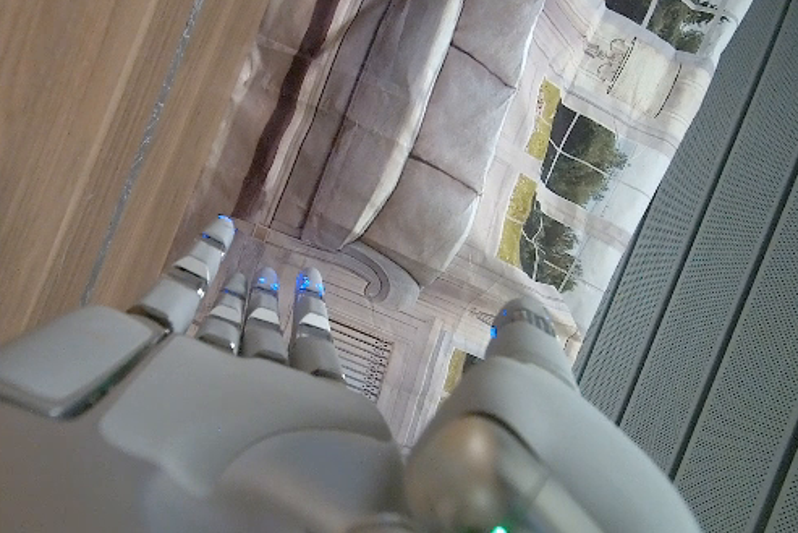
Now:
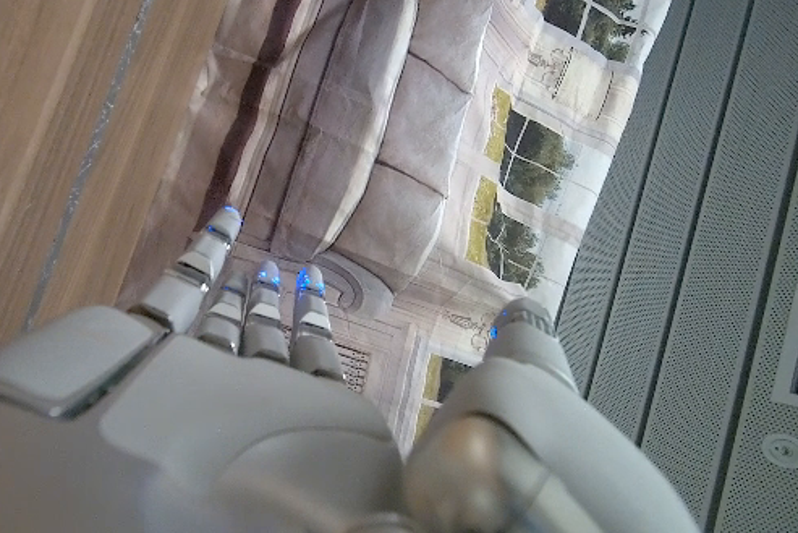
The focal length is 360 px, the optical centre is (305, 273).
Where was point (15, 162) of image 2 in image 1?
[82, 160]
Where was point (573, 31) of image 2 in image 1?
[639, 19]
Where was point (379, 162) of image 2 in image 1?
[413, 157]
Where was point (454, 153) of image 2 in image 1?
[492, 149]
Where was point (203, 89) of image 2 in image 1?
[245, 80]
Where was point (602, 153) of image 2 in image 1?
[661, 153]
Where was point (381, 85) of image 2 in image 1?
[420, 78]
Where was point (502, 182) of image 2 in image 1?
[544, 180]
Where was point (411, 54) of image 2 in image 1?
[454, 46]
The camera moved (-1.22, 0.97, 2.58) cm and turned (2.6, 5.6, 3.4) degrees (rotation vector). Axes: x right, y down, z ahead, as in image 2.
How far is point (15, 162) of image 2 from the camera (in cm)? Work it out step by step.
Same point in image 1: (82, 160)
Lens distortion: small, but non-square pixels can throw off triangulation
Estimated depth: about 22.5 cm
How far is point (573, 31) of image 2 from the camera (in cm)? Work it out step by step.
Same point in image 1: (639, 19)
Lens distortion: small, but non-square pixels can throw off triangulation
Estimated depth: about 76.0 cm
